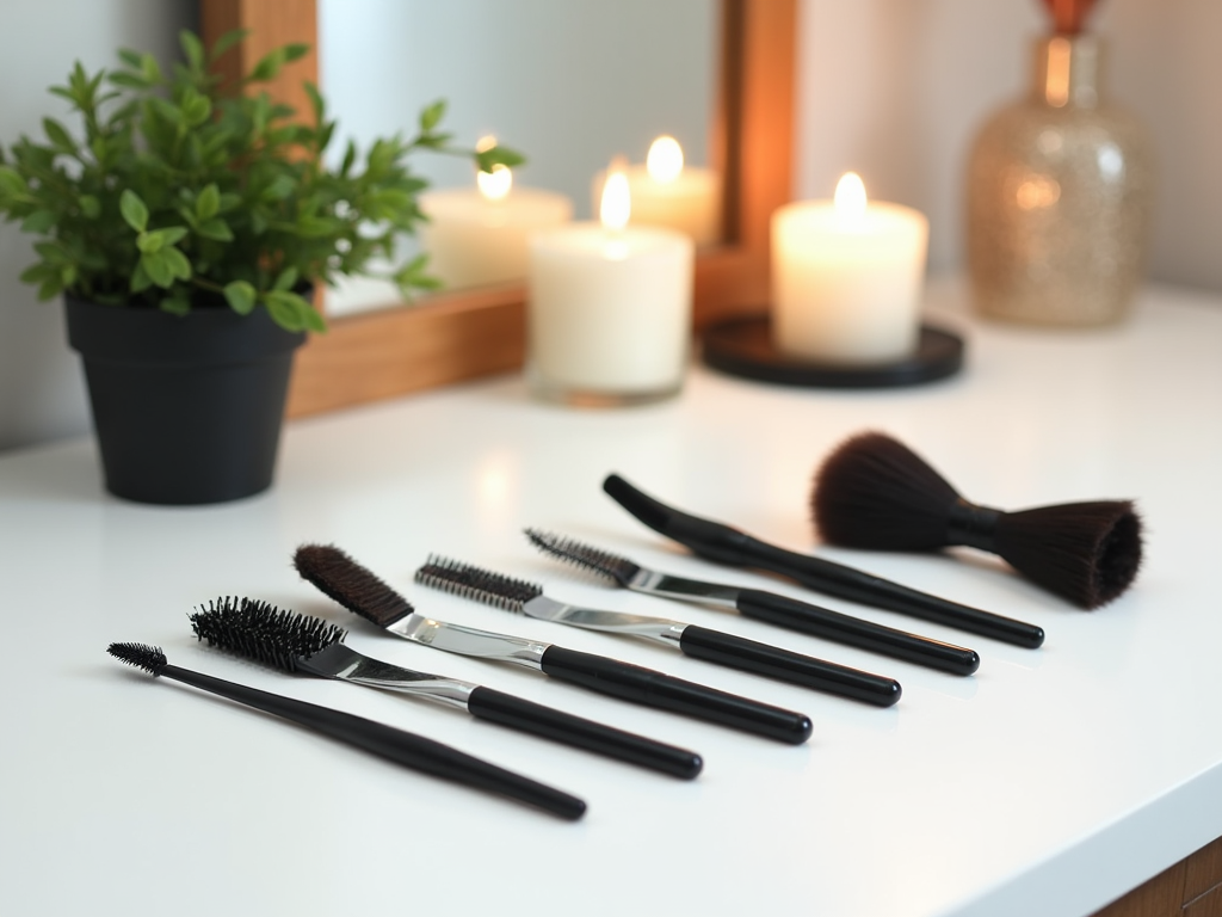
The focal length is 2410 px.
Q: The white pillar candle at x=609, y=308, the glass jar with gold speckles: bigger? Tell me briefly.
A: Probably the glass jar with gold speckles.
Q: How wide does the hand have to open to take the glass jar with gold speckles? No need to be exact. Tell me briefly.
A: 3 inches
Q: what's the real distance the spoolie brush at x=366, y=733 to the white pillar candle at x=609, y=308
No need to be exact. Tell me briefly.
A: 14 inches
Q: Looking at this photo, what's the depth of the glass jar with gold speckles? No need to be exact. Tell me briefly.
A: Close to 43 inches.
